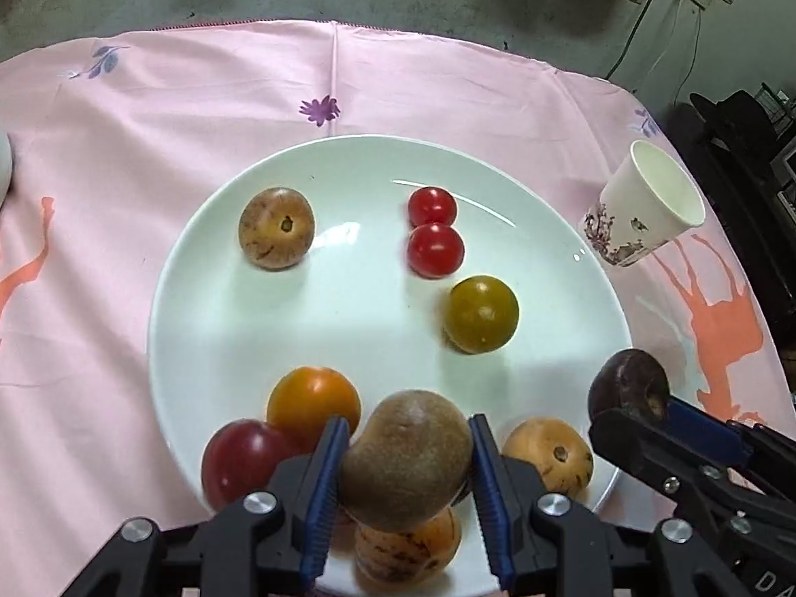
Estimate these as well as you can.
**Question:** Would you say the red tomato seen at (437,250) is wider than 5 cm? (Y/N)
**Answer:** N.

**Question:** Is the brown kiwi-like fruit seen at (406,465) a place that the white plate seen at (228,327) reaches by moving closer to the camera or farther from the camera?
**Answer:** Closer.

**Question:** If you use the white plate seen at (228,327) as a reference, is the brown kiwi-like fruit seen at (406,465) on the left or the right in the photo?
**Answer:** Right.

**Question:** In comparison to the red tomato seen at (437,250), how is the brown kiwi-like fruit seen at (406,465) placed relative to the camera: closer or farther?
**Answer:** Closer.

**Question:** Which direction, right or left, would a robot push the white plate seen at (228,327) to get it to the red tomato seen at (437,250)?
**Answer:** Right.

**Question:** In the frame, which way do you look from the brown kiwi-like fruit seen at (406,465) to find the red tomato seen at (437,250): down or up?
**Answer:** Up.

